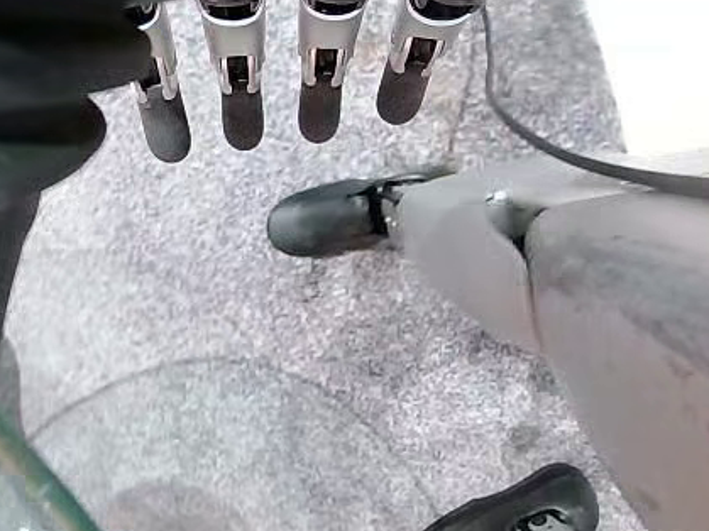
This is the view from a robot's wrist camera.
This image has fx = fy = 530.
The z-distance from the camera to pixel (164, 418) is 57.1 centimetres.
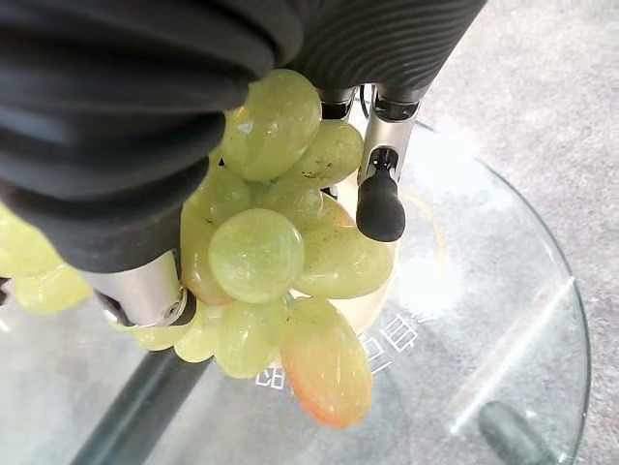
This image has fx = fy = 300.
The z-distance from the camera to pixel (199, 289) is 9.9 centimetres.
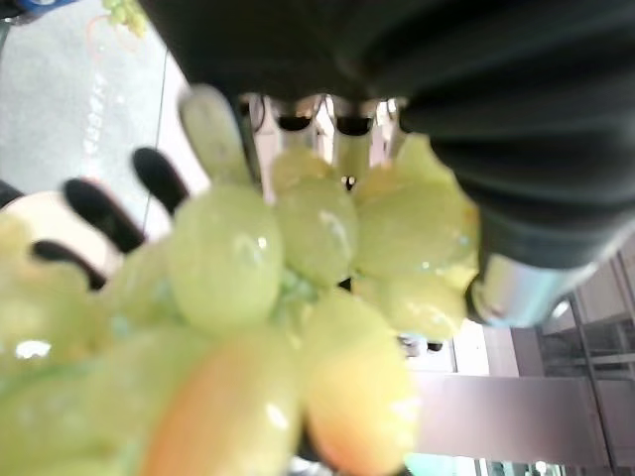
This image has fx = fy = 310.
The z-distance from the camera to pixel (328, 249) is 8.3 centimetres.
